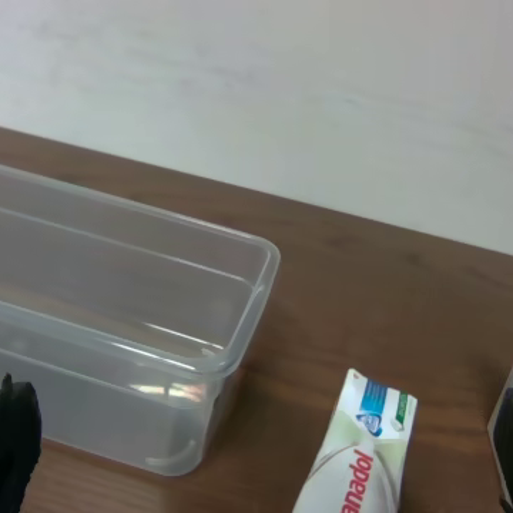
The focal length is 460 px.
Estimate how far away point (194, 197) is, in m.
0.576
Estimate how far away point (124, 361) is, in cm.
21.7
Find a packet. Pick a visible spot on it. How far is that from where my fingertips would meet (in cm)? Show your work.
Where the fingertips would meet: at (265, 424), depth ~ 9.5 cm
Packet: at (351, 485), depth ~ 24.4 cm
Ahead = object depth - fingertip depth = 24.4 - 9.5 = 14.9 cm
Right of the fingertips ~ 4.5 cm
Down from the fingertips ~ 8.8 cm
Distance = sqrt(ahead**2 + right**2 + down**2) = sqrt(14.9**2 + 4.5**2 + 8.8**2) = 17.9 cm
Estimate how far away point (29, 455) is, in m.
0.093
